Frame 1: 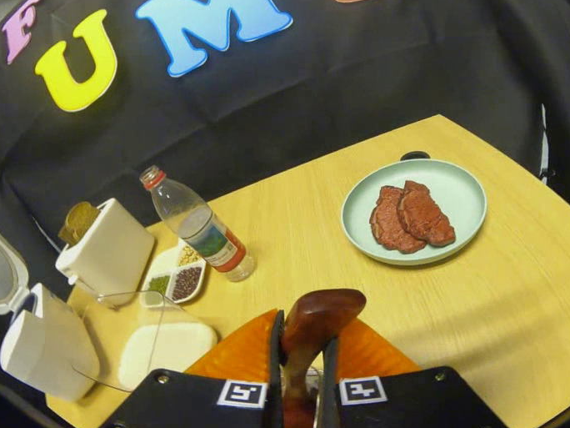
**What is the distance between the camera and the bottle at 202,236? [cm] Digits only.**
33.5

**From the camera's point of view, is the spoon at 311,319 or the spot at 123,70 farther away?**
spot at 123,70

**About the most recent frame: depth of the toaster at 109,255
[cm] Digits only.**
43.8

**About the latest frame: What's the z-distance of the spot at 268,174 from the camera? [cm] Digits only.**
69.1

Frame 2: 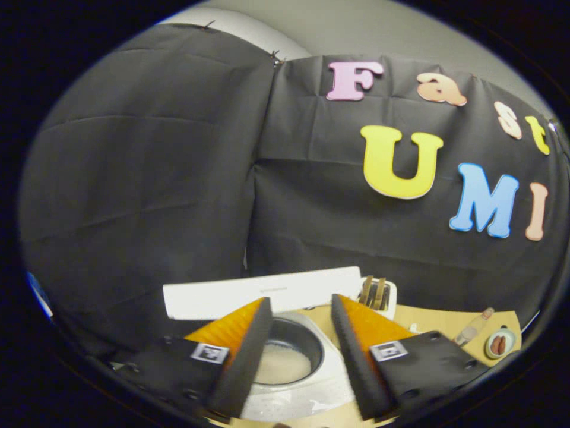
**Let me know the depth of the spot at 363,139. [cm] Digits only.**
71.1

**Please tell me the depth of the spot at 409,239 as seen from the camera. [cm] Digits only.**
66.7

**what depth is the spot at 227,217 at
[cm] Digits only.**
88.9

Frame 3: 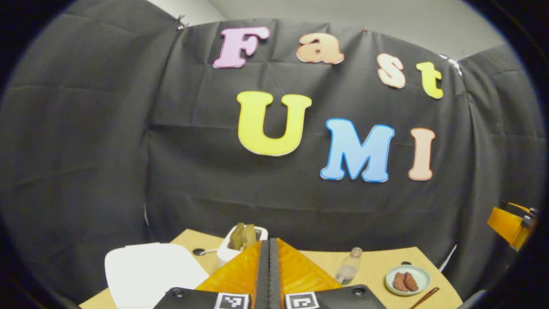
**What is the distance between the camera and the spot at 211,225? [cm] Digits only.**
91.5

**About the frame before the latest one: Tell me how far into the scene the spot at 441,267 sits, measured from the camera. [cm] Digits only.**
58.8

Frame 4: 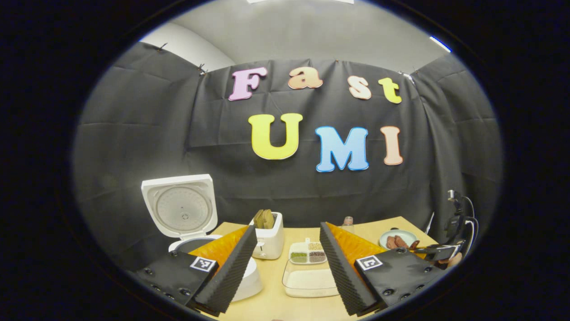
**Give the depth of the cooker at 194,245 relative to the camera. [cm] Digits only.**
36.4

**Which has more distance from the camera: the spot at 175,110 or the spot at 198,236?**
spot at 175,110

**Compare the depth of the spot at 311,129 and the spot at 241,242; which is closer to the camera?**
spot at 241,242

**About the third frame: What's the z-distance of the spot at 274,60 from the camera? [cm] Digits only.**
86.8

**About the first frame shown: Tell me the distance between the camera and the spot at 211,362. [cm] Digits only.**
9.1

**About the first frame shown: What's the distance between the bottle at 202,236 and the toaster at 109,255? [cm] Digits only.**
26.9

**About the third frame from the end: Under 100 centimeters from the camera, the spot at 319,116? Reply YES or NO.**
YES.

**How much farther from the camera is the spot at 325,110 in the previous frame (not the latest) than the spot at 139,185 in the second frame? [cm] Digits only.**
28.7

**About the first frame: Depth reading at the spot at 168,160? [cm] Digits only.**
65.6

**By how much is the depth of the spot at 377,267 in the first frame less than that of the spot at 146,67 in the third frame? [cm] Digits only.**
47.0

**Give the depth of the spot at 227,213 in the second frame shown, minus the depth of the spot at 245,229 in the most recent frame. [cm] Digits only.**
76.4

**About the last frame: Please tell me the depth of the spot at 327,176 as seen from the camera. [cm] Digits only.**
89.6

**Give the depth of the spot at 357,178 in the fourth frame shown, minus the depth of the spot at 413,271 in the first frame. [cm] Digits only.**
59.5

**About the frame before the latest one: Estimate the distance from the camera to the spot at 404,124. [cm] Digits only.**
80.9

